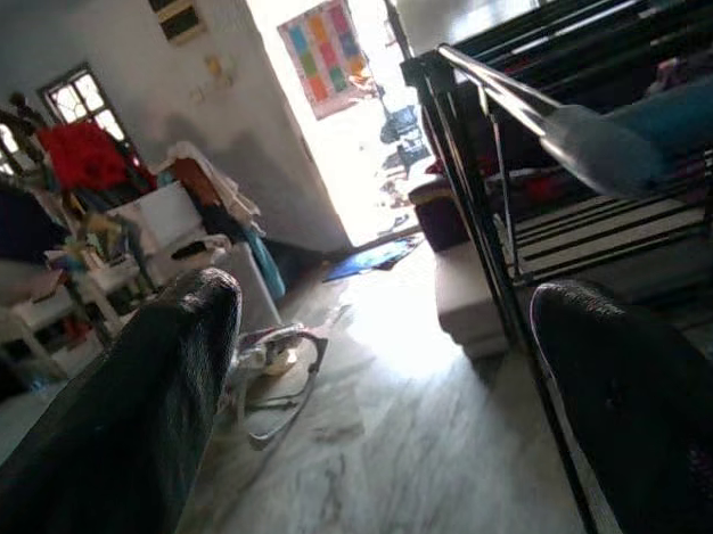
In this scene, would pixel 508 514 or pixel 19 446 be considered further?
pixel 508 514

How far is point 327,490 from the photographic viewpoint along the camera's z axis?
1.191 metres

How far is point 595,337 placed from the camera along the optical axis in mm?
77

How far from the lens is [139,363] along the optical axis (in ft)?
0.207

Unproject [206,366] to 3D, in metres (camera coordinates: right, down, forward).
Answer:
(-0.026, 0.017, 0.081)

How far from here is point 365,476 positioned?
3.886 ft

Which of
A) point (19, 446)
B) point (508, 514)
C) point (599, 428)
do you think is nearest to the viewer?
point (19, 446)

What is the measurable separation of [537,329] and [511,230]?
0.573 metres

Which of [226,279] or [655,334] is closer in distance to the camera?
[655,334]

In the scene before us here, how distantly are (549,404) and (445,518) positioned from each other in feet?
1.399

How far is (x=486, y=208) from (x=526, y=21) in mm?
290

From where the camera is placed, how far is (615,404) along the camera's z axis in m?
0.072

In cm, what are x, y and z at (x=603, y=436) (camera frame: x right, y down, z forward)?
(4.2, 2.9, 7.7)

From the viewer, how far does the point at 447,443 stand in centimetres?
117.0

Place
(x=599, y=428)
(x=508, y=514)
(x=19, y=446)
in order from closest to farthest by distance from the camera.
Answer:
(x=19, y=446) → (x=599, y=428) → (x=508, y=514)

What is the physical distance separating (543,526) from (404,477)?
0.348 m

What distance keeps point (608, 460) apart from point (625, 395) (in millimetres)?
15

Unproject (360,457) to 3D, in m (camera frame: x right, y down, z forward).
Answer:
(0.011, 0.520, 1.257)

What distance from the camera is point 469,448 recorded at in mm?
1124

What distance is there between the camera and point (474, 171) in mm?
807

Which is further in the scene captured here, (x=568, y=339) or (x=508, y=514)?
(x=508, y=514)

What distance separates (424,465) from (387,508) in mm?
138

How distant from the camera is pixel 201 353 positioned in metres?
0.077
